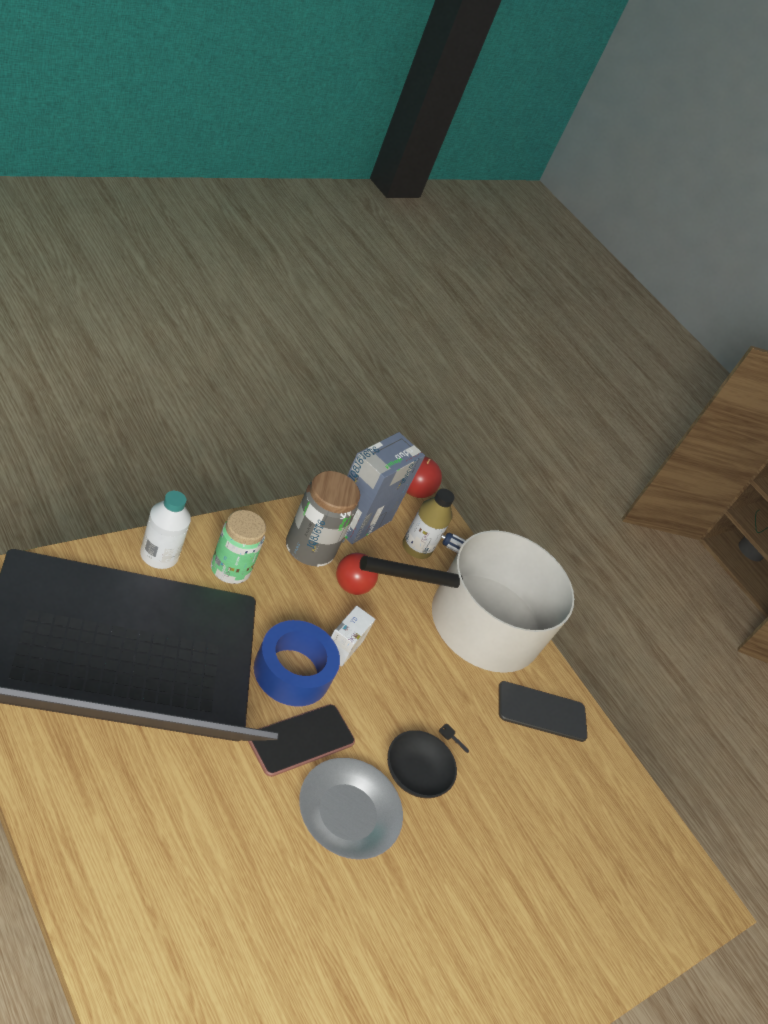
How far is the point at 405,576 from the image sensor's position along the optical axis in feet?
4.94

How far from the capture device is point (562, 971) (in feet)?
4.27

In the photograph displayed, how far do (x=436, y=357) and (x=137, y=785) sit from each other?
246.1 centimetres

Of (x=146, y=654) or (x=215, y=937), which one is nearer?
(x=215, y=937)

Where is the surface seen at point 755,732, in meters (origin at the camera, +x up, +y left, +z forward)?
(-0.611, -1.029, 2.821)

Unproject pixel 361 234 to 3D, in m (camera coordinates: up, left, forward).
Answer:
(1.065, 0.086, 3.910)

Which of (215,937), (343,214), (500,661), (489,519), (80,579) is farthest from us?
(343,214)

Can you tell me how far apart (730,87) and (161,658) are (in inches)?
139.31

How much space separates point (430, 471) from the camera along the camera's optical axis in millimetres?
1773

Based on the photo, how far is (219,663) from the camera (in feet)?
4.68

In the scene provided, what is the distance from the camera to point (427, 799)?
140.6 cm

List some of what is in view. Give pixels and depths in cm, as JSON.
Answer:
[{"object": "jar", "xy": [238, 546], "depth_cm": 147.9}, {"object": "bottle", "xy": [429, 525], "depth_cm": 166.1}]

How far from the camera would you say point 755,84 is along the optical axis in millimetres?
3849

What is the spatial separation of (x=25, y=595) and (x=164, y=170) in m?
2.68

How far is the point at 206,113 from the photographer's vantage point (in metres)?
3.60

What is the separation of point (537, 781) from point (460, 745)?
0.13 metres

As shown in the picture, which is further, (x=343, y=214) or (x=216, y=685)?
(x=343, y=214)

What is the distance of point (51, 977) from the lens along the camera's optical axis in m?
1.81
